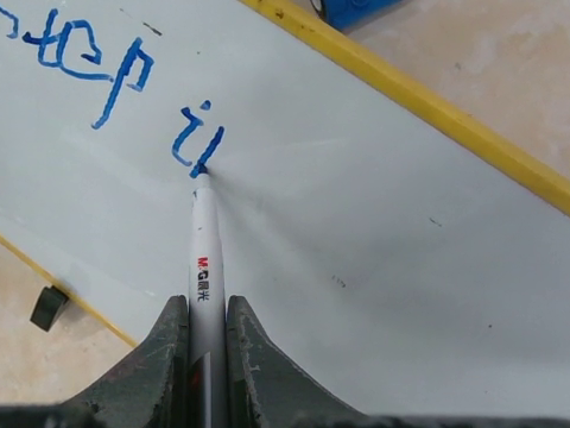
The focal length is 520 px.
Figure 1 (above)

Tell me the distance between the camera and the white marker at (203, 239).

around 15.0 cm

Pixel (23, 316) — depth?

around 30.5 cm

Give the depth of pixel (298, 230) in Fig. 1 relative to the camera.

around 17.7 cm

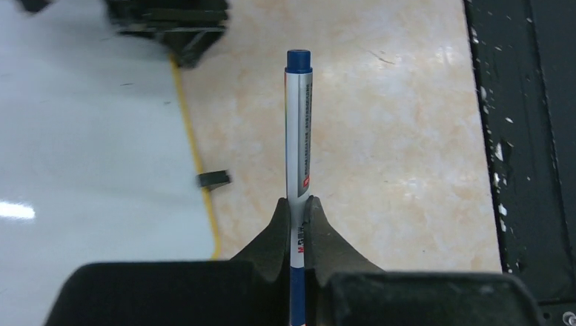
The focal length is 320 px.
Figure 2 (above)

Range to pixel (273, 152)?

around 35.4 cm

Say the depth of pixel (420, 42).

around 34.4 cm

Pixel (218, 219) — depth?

around 35.7 cm

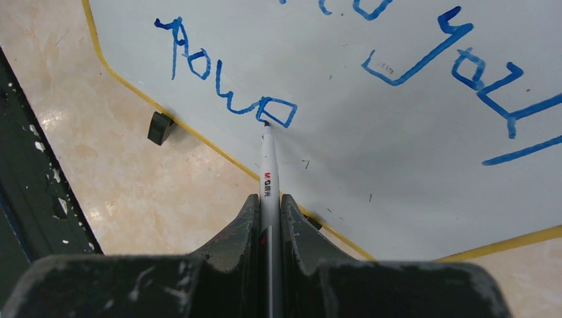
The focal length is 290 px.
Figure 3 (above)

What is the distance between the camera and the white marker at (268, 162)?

around 15.3 cm

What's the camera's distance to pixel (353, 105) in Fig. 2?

around 34.8 cm

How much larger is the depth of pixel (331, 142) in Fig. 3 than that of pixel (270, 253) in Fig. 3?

around 7.0 cm

